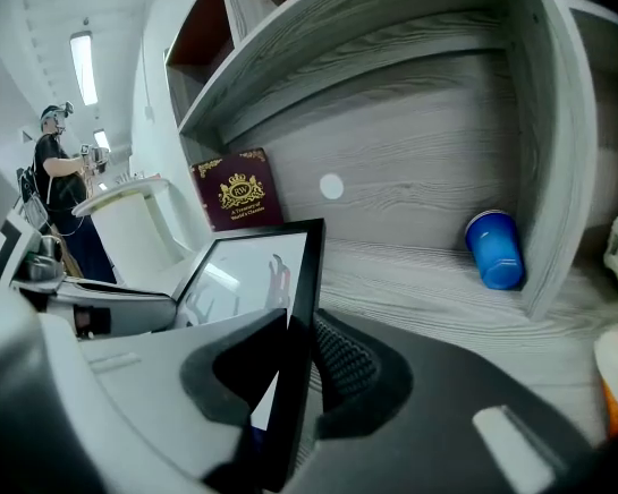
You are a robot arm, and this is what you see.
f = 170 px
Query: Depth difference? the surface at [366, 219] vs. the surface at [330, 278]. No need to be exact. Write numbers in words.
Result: four centimetres
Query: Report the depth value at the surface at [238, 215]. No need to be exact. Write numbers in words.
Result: thirty-five centimetres
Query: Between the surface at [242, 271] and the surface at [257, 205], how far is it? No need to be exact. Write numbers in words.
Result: twenty-five centimetres
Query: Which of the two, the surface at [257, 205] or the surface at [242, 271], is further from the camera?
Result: the surface at [257, 205]
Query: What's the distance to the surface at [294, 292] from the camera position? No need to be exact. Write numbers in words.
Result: thirteen centimetres
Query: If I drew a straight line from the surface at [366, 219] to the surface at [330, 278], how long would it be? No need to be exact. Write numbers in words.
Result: thirteen centimetres
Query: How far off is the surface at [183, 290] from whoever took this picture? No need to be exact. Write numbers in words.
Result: fourteen centimetres
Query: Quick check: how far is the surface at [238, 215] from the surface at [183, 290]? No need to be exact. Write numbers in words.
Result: twenty-four centimetres
